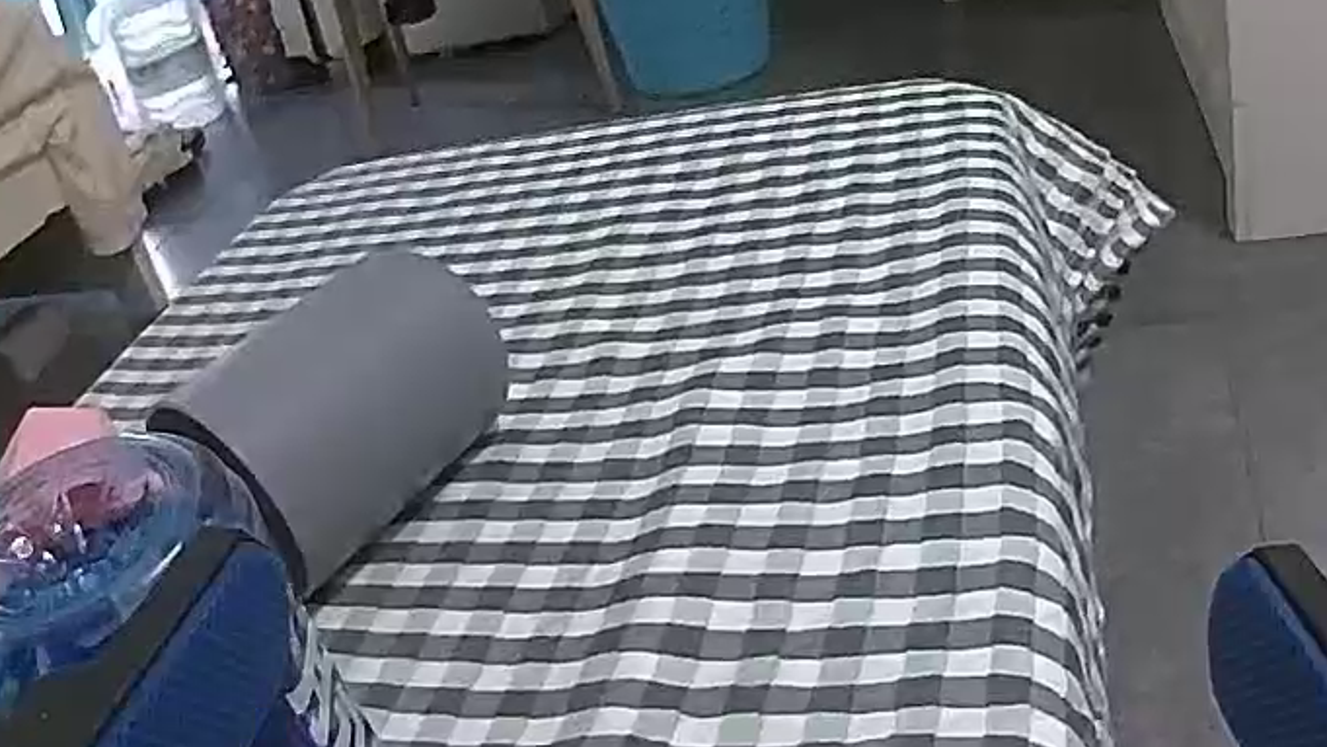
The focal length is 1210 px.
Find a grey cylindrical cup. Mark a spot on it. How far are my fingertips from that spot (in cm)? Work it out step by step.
Where the fingertips would meet: pixel (766, 543), depth ≈ 12.9 cm
Grey cylindrical cup: pixel (347, 398), depth ≈ 32.1 cm
Forward = object depth - fingertip depth = 32.1 - 12.9 = 19.2 cm
Right of the fingertips ≈ -11.5 cm
Down from the fingertips ≈ 1.6 cm
Distance = sqrt(forward^2 + right^2 + down^2) = sqrt(19.2^2 + (-11.5)^2 + 1.6^2) = 22.4 cm
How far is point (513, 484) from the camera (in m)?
0.356
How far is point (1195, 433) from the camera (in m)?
1.056
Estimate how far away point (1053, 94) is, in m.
1.845
